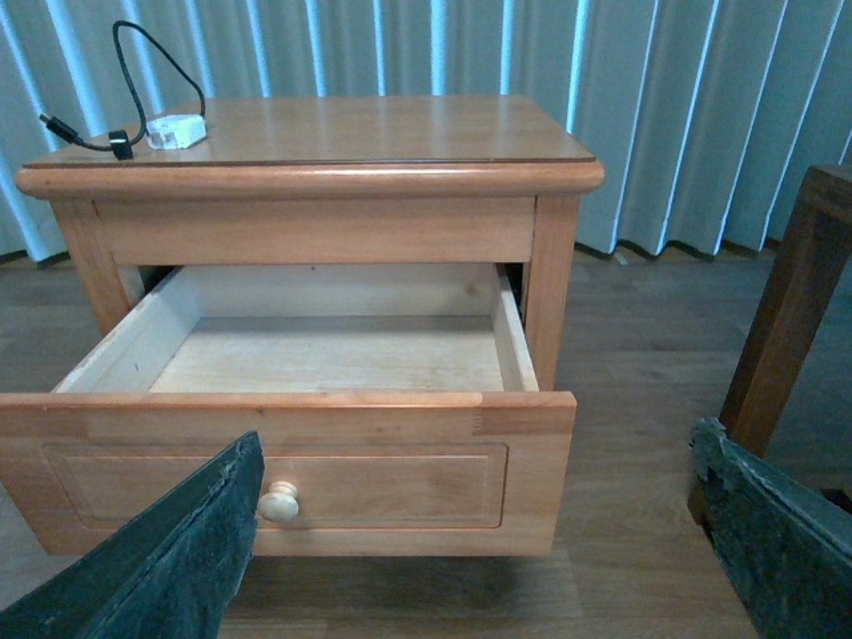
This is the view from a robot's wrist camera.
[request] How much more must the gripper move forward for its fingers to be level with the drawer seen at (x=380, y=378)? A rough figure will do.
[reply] 13 in
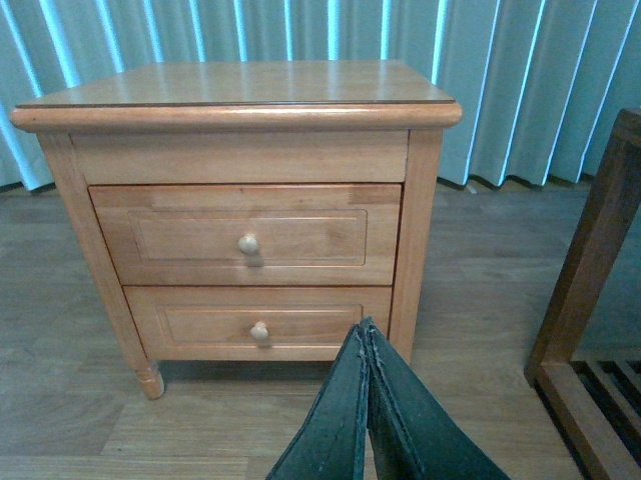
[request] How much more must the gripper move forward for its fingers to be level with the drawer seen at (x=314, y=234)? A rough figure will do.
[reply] 14 in
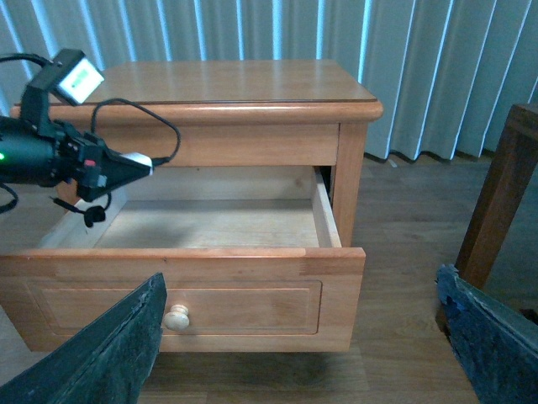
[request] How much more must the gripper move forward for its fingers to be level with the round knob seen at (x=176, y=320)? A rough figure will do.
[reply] 6 in
